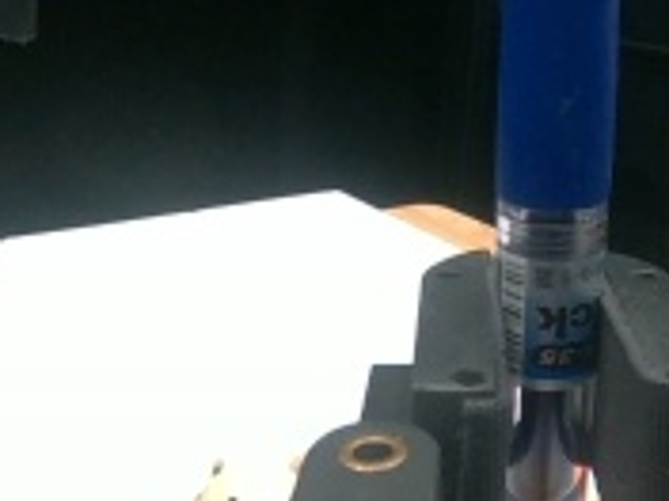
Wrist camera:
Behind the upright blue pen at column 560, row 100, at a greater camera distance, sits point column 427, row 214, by 61 cm.
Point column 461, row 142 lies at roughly 146 cm from the camera.
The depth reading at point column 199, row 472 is 32 cm.
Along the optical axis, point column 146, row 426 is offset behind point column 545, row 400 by 27 cm.
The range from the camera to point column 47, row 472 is 32 cm.
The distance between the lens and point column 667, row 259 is 152 cm.
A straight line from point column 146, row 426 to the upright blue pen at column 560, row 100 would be 31 cm long.
